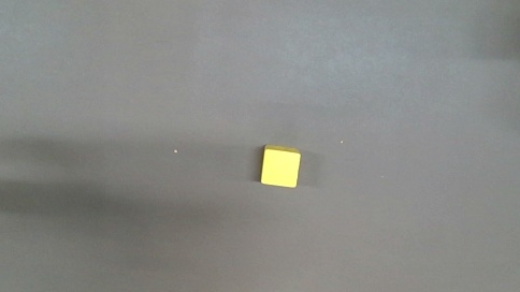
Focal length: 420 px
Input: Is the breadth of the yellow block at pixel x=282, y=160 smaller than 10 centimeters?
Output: Yes.
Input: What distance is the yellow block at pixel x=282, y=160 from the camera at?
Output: The yellow block at pixel x=282, y=160 sits about 56.6 centimeters away.
